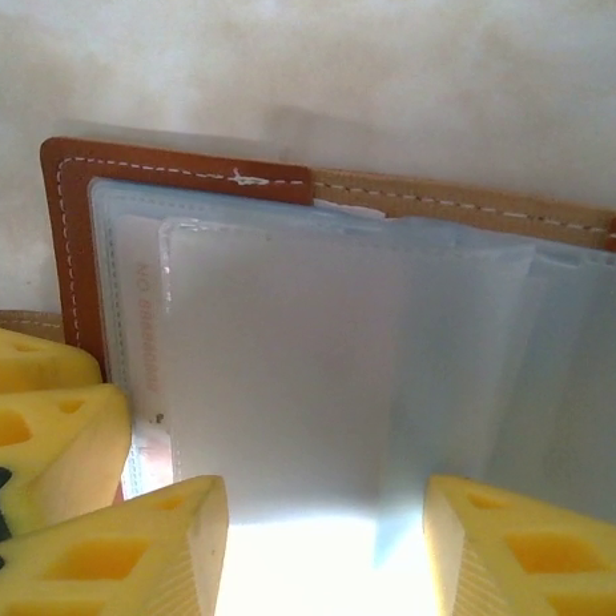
<question>If the end effector should aim straight at the card holder at pixel (325, 355), what in-plane move is needed in meters?</question>
<answer>Left 0.000 metres / up 0.025 metres</answer>
<question>Measured only along the gripper's pointing direction, how far away from the fingertips is the card holder at pixel (325, 355) in meters?</question>
<answer>0.008 metres</answer>
